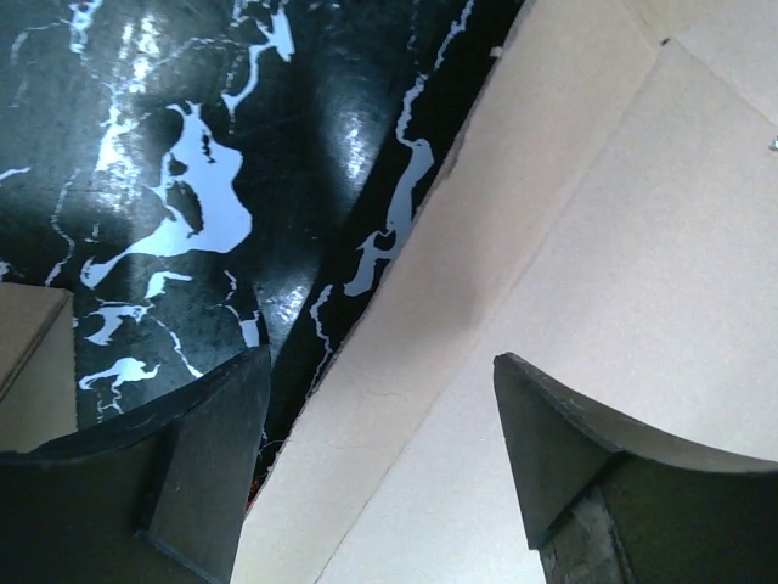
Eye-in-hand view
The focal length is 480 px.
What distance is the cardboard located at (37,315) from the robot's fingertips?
9.3 cm

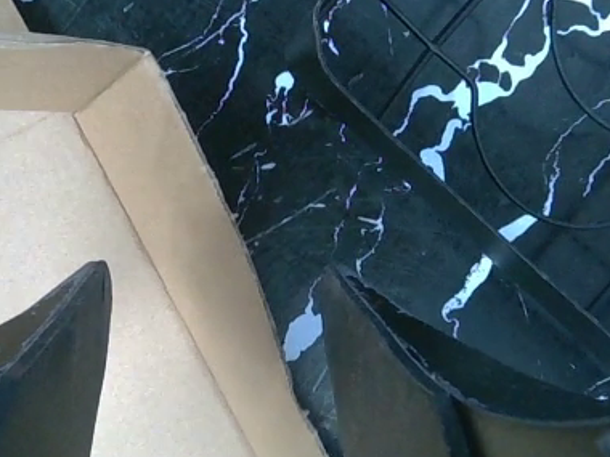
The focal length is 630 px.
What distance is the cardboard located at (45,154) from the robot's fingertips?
8.7 cm

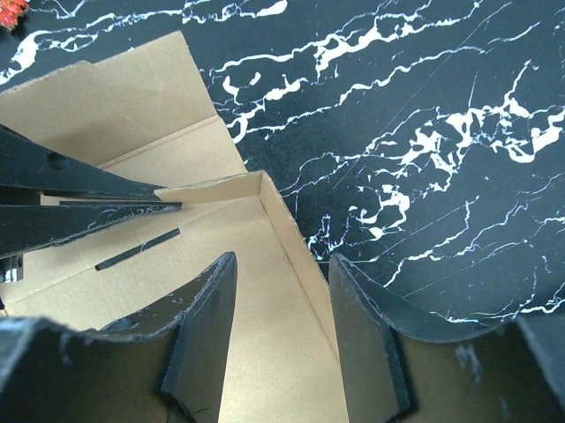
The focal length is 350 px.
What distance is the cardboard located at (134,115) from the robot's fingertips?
15.2 cm

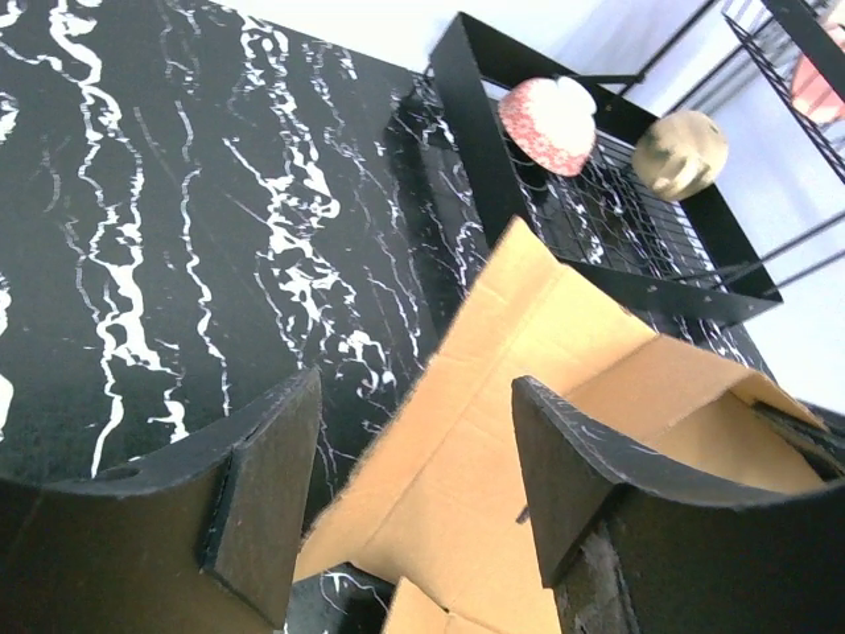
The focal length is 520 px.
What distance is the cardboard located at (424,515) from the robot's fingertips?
12.7 cm

